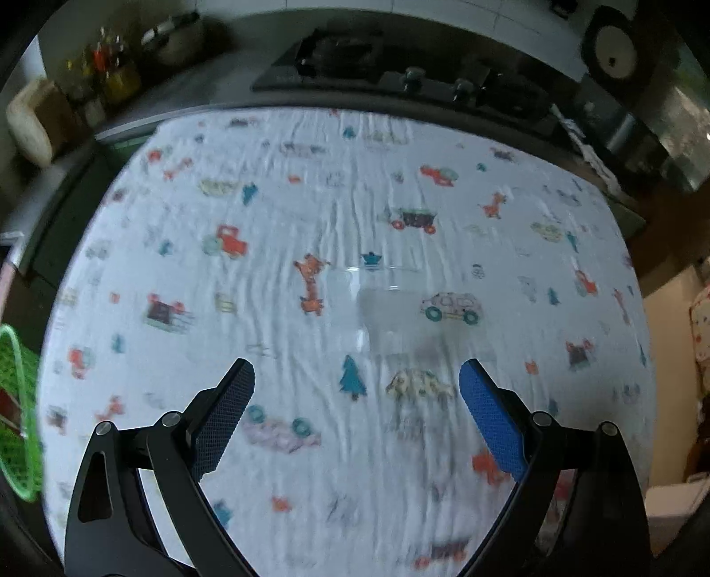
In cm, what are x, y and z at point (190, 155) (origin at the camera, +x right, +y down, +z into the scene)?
(-21.6, -17.0, 27.8)

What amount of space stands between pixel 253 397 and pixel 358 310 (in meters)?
0.100

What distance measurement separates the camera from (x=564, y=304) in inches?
8.69

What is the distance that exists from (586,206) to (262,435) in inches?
19.84

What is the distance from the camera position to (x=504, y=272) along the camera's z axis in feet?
0.755

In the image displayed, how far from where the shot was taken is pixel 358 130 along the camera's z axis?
1.023ft

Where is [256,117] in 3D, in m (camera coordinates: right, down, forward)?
(-0.146, -0.244, 0.321)

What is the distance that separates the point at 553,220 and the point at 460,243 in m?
0.160

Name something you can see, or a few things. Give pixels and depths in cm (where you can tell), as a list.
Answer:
- green mesh basket [17,396]
- clear plastic lid [386,302]
- gas hob [355,58]: 46.4 cm
- wooden block [31,119]

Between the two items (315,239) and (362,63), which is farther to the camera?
(362,63)

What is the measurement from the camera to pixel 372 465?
0.155 m

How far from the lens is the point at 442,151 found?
0.306 metres

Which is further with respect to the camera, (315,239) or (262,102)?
(262,102)

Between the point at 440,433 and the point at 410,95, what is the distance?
0.529 m

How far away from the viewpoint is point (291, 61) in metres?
0.468

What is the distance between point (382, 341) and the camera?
195mm

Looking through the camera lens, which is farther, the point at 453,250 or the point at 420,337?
the point at 453,250

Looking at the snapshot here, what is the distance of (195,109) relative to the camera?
368 millimetres
